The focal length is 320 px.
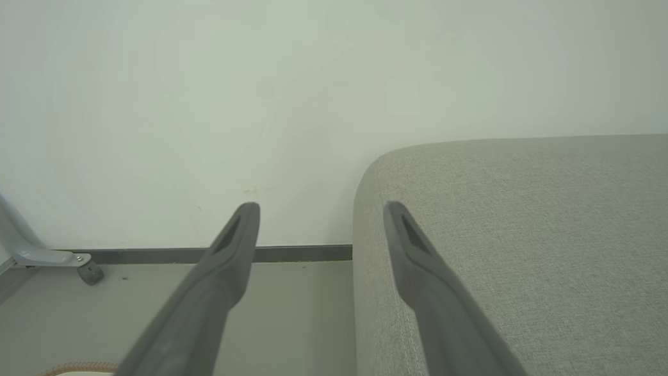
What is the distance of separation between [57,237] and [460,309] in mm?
1060

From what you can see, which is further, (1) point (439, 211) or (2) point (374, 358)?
(1) point (439, 211)

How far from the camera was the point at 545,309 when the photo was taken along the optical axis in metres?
0.24

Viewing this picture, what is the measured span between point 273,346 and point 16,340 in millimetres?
576

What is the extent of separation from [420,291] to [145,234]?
867mm

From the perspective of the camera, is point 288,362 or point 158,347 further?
point 288,362

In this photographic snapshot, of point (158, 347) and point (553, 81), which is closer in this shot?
point (158, 347)

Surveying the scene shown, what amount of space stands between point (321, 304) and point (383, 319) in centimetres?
41.8

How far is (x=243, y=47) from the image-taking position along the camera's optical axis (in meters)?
0.55

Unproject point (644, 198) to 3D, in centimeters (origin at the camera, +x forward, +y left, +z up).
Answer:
(33.3, -34.2, -1.1)

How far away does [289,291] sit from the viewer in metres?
0.72

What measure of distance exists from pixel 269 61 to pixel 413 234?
1.765ft

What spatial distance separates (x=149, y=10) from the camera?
0.53 m

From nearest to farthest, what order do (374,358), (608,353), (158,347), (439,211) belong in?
(158,347) < (608,353) < (374,358) < (439,211)

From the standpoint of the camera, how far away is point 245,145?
65.0 centimetres

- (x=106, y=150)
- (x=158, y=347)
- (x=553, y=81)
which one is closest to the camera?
(x=158, y=347)

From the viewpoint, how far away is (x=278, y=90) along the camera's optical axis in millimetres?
590

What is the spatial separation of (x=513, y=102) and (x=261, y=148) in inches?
19.08

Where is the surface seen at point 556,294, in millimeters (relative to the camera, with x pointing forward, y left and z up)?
(252, -184, -88)

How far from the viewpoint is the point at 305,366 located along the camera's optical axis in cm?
56.4

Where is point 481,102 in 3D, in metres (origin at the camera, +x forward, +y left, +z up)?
(0.580, -0.268, 0.155)

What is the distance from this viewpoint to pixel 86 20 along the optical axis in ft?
1.78

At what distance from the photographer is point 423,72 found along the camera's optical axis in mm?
559
